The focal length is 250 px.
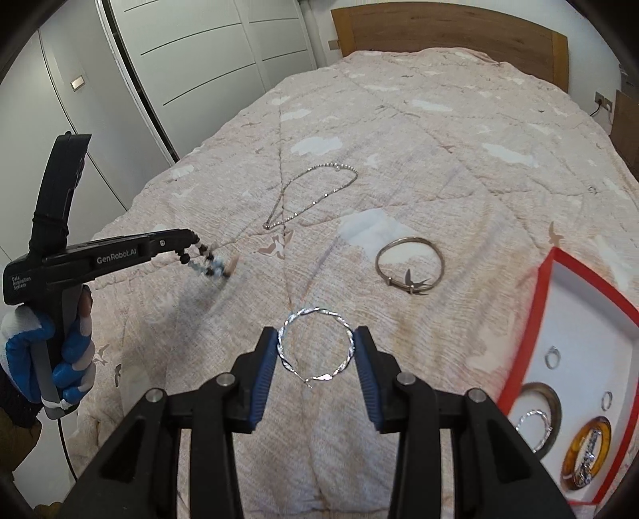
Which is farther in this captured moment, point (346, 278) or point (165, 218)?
point (165, 218)

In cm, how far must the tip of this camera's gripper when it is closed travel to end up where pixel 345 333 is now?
7.7

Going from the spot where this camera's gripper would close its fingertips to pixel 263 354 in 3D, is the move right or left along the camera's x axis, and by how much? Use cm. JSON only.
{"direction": "left", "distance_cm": 2.3}

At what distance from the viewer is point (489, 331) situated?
16.3 cm

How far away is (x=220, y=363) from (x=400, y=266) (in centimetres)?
20.3

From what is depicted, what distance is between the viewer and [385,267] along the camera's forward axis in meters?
0.230

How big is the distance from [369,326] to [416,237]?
110 millimetres

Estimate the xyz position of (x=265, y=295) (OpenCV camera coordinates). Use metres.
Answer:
(-0.051, 0.027, 0.246)

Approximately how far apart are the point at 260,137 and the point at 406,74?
71.2 centimetres

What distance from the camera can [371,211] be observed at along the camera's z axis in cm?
27.7

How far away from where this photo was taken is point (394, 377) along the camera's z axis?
0.079 metres

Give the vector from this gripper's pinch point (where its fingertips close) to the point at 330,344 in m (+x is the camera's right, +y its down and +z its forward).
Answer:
(0.011, 0.026, 0.071)

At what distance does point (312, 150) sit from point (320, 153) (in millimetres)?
27

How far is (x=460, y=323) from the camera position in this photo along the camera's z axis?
0.174 meters

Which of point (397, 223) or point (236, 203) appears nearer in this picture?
point (397, 223)

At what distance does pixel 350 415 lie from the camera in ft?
0.526

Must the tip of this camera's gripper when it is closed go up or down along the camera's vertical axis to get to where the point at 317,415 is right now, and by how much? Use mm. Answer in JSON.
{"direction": "down", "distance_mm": 77}

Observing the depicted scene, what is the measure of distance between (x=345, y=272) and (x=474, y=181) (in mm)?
236

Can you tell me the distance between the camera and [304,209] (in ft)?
1.014

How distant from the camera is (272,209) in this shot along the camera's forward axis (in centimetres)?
32.4

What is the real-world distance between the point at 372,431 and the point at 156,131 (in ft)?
3.875

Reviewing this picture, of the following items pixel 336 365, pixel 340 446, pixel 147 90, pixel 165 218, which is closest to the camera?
pixel 340 446

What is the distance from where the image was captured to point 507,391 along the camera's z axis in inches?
4.90

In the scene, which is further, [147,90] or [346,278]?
[147,90]

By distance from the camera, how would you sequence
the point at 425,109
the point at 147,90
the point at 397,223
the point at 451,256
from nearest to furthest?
the point at 451,256, the point at 397,223, the point at 425,109, the point at 147,90

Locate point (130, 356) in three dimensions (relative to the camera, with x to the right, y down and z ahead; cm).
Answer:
(-24.7, 11.6, 24.4)

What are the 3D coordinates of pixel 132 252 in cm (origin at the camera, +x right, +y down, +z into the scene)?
(-11.9, -1.1, 12.7)
